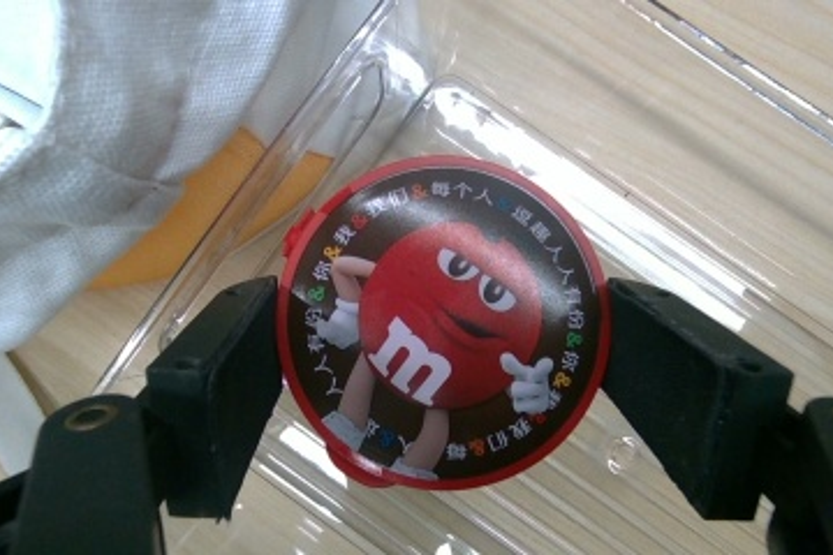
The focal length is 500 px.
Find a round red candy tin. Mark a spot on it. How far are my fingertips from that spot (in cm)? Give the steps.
Where the fingertips would meet: pixel (436, 306), depth ≈ 11.2 cm
Round red candy tin: pixel (443, 306), depth ≈ 7.7 cm
Ahead = object depth - fingertip depth = 7.7 - 11.2 = -3.5 cm
Right of the fingertips ≈ -0.2 cm
Down from the fingertips ≈ -0.2 cm
Total distance = √(ahead² + right² + down²) = √((-3.5)² + (-0.2)² + (-0.2)²) = 3.5 cm
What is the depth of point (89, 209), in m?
0.076
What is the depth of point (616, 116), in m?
0.180
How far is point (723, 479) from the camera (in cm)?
6.7
